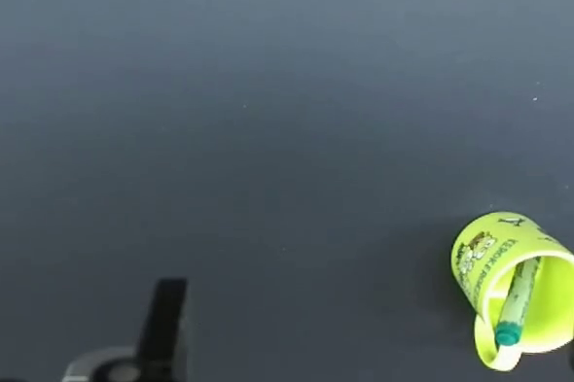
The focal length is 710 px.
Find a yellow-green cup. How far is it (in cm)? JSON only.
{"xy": [502, 241], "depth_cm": 57.0}
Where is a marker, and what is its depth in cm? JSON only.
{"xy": [510, 324], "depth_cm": 54.1}
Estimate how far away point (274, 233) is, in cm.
62.5
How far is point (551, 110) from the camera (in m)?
0.59
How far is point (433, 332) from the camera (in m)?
0.66
